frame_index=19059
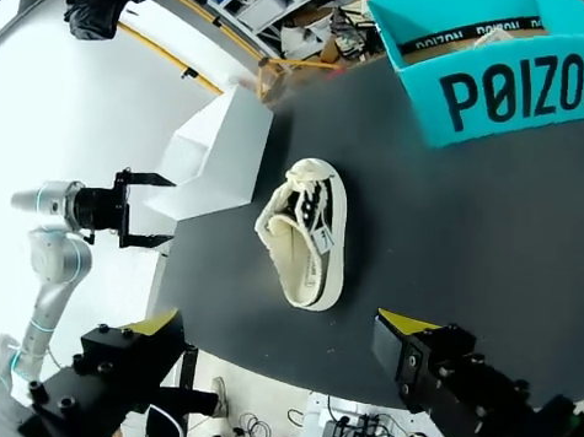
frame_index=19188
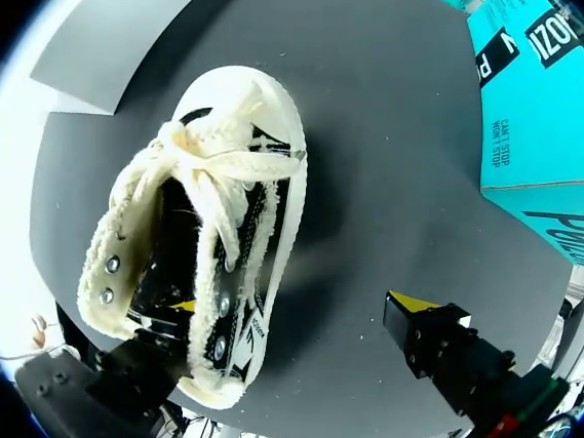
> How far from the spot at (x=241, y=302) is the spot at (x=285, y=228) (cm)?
4.7 cm
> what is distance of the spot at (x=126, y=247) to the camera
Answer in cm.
7.6 cm
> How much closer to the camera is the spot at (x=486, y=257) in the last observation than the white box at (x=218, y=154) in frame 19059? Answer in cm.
38.5 cm
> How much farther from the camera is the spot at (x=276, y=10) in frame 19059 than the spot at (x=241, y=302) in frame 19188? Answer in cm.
158.6 cm
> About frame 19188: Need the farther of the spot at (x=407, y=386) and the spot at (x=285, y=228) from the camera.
the spot at (x=407, y=386)
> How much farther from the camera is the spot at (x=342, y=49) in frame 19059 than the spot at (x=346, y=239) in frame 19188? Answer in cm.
150.3 cm
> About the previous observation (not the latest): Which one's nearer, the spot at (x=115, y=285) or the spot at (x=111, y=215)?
the spot at (x=111, y=215)
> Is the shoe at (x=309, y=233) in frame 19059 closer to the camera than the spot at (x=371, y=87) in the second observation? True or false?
false
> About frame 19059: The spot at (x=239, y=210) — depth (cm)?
60.7 cm
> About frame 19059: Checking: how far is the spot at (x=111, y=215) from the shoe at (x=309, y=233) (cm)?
32.1 cm
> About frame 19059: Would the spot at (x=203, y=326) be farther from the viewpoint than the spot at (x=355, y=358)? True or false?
true
